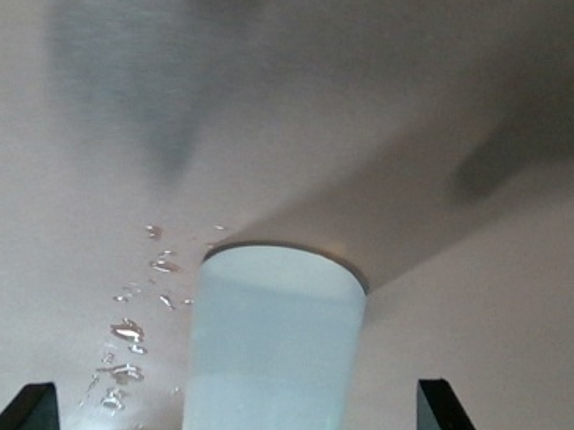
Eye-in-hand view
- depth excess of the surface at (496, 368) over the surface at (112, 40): 18.0 cm.
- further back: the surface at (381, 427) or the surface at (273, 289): The surface at (381, 427).
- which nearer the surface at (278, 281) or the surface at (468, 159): The surface at (468, 159).
